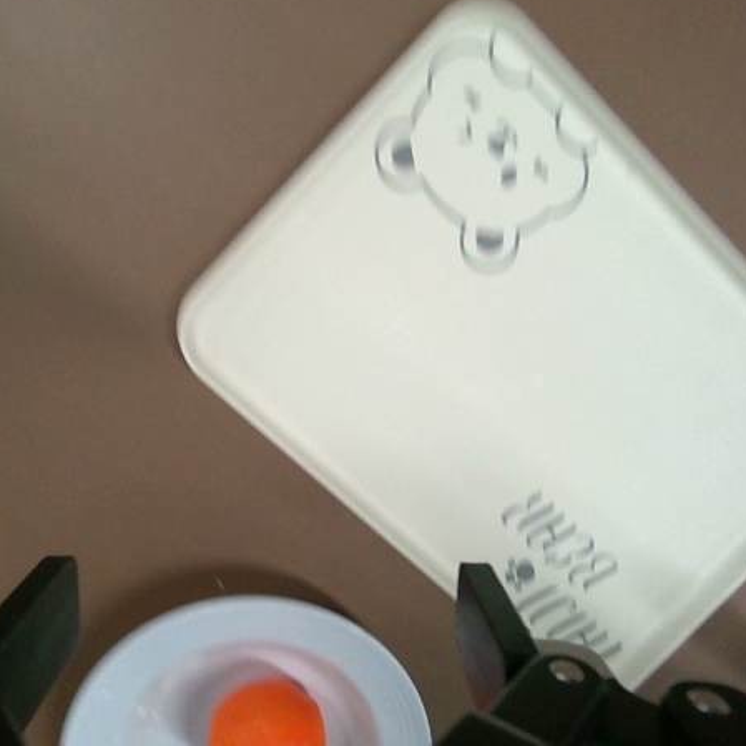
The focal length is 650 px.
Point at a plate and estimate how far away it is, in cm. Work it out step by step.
Pixel: (140, 687)
Edge pixels: (93, 670), (404, 670)
Size in pixels = 404 - 93 = 311 px
True size ≈ 18.3 cm
Distance = focal length · true size / size in pixels = 650 · 18.3 / 311 = 38.2 cm
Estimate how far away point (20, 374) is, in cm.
36.9
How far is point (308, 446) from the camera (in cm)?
38.2
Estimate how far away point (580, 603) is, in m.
0.411
